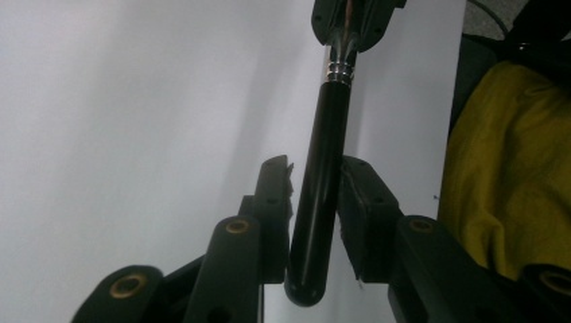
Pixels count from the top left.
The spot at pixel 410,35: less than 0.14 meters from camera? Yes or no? No.
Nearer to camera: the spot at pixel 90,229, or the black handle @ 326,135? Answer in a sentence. Checking the spot at pixel 90,229 against the black handle @ 326,135, the one with less depth is the black handle @ 326,135.
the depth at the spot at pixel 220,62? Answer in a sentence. The camera sees the spot at pixel 220,62 at a depth of 0.183 meters.
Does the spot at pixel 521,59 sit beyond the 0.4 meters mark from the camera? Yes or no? No.
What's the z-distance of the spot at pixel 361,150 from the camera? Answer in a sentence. The distance between the camera and the spot at pixel 361,150 comes out to 0.171 meters.
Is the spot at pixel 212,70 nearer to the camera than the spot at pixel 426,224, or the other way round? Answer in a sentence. The nearer to the camera, of the spot at pixel 426,224 and the spot at pixel 212,70, is the spot at pixel 426,224.
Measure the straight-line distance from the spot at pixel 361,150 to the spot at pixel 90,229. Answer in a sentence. From the spot at pixel 361,150 to the spot at pixel 90,229 it is 0.157 meters.
